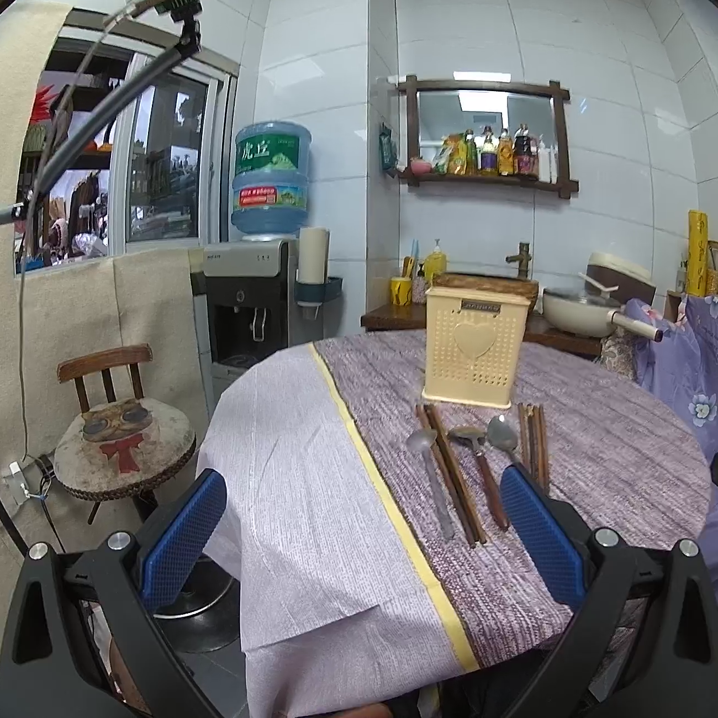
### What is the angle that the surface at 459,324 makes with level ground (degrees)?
90 deg

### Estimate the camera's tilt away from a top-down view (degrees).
72 deg

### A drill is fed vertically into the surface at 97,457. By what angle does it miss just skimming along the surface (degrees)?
87 deg

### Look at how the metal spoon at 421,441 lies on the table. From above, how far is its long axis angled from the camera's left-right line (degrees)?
84 deg

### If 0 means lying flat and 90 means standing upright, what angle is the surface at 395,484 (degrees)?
0 deg

